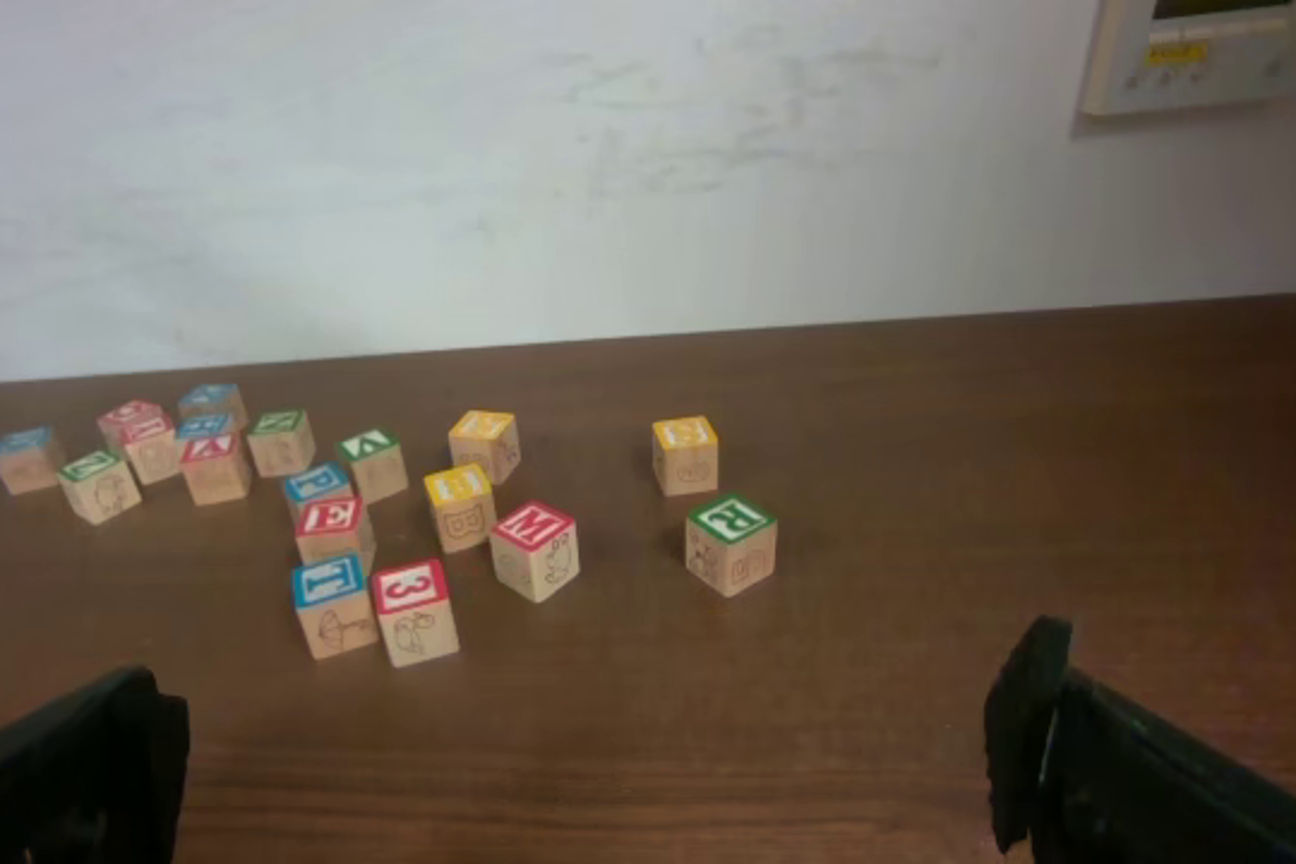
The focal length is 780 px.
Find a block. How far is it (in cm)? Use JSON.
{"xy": [733, 529], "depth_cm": 34.6}
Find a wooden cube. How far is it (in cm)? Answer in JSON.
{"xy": [332, 603], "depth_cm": 33.3}
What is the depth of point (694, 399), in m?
0.522
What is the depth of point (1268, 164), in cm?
54.0
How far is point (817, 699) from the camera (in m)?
0.299
